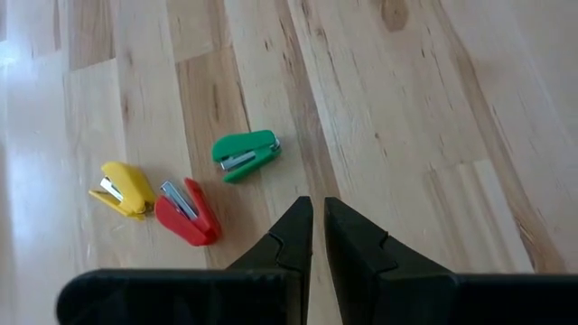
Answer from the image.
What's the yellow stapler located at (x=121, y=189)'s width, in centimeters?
3.7 cm
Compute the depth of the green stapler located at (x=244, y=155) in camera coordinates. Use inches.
6.8 in
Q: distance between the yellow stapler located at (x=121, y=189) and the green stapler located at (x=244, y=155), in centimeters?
7.7 cm
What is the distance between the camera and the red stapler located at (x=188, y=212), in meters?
0.169 m
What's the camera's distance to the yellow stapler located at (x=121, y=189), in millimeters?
175 mm
